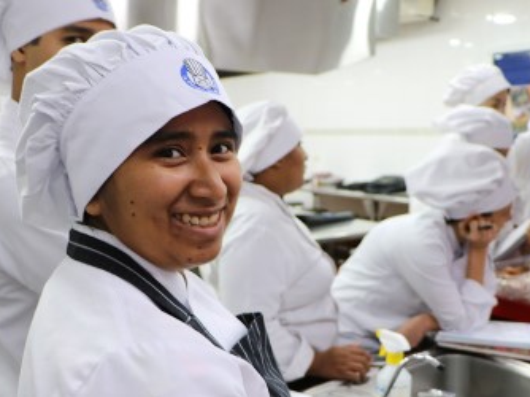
Q1. i need the depth for the person in white uniform at pixel (281, 254)
Report lengths in cm. Answer in JSON.
A1. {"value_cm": 158.0}

Q2. What's the distance to the man in chef hat at pixel (430, 251) from the camera position (cm)? Answer in JSON.
A2. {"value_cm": 177.0}

Q3. How far from the camera would you say the white chef hat at pixel (102, 113) is (cm)? Answer in JSON.
A3. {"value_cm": 92.2}

Q4. Looking at this photo, what's the depth of the point at (345, 45) (cm)? Answer in JSON.
A4. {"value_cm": 162.6}

